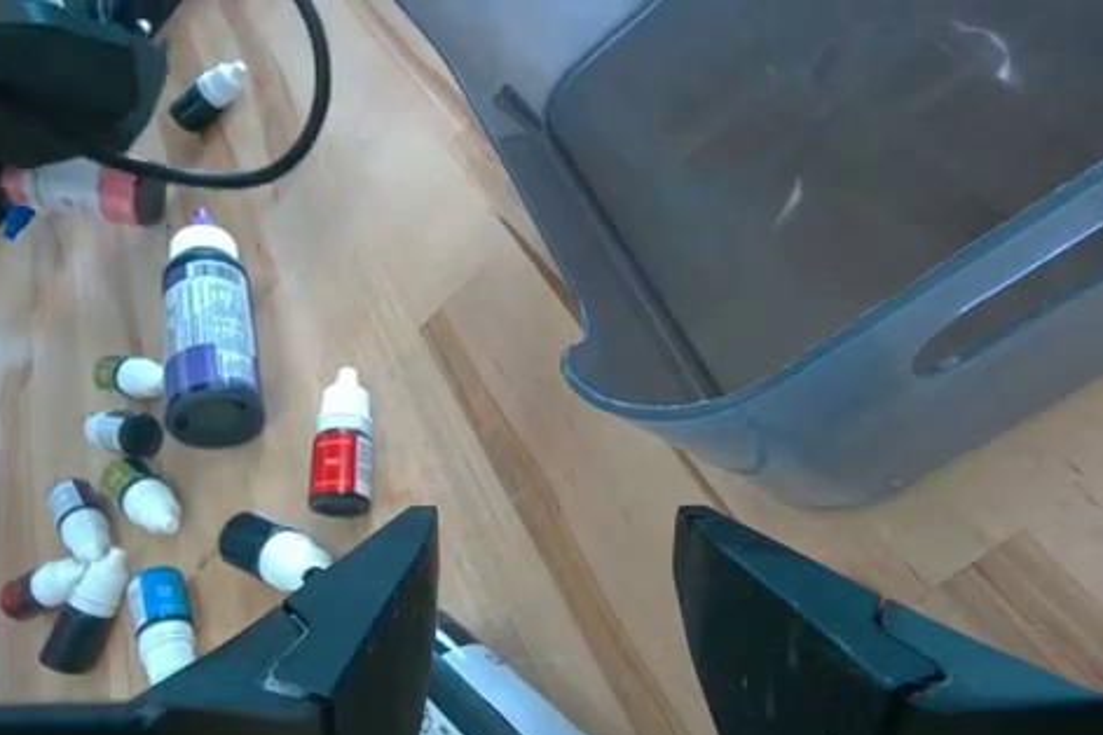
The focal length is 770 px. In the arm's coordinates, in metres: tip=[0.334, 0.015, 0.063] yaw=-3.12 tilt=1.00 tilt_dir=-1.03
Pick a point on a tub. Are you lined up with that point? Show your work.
Tub: pixel (879, 211)
Spot straight below the gripper: (759, 627)
Offset right in the picture ~ 0.042 m
Offset up in the picture ~ 0.091 m
Picture right, in the arm's axes = (cos(yaw), sin(yaw)) = (cos(-3.12), sin(-3.12)) = (-1.000, -0.022)
Picture up, in the arm's axes = (-sin(yaw), cos(yaw)) = (0.022, -1.000)
Move = offset right * picture right + offset up * picture up = 0.042 * (-1.000, -0.022) + 0.091 * (0.022, -1.000) = (-0.040, -0.092) m
Goal = tip + move = (0.334, 0.015) + (-0.040, -0.092) = (0.294, -0.077) m
Length of the move = sqrt((-0.040)**2 + (-0.092)**2) = 0.100 m
Lined up (within 0.02 m)? 0.100 >= 0.02, so no
